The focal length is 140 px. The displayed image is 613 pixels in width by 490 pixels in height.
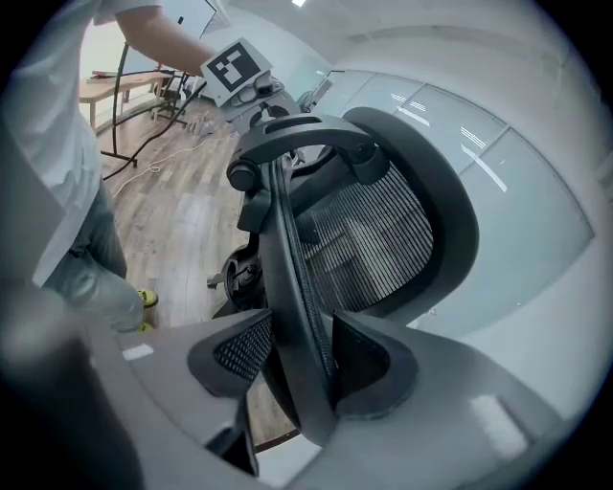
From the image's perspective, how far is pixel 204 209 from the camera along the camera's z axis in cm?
110.1

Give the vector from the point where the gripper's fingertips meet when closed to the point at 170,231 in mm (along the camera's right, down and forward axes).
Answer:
(-970, -132, 719)

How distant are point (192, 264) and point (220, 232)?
35.8cm

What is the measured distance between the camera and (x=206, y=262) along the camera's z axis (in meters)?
0.904

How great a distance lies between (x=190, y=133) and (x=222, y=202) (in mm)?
1415

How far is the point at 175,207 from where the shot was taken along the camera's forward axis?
929 mm

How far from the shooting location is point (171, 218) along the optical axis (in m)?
0.870

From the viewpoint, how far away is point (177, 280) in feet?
2.375

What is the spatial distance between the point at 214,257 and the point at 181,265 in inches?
9.20

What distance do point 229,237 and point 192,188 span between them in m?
0.633

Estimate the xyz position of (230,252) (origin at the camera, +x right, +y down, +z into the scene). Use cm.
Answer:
(-58.3, 8.0, 105.9)

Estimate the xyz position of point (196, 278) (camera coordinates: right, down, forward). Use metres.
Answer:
(-0.711, 0.244, 0.811)

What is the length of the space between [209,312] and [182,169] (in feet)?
4.534

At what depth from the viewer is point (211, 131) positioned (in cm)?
170.6

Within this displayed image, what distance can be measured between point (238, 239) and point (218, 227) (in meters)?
0.194

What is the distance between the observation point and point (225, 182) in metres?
1.418

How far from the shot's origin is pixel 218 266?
0.947m

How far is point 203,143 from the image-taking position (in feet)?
4.915

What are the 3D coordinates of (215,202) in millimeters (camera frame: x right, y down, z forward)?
(-832, -370, 1210)
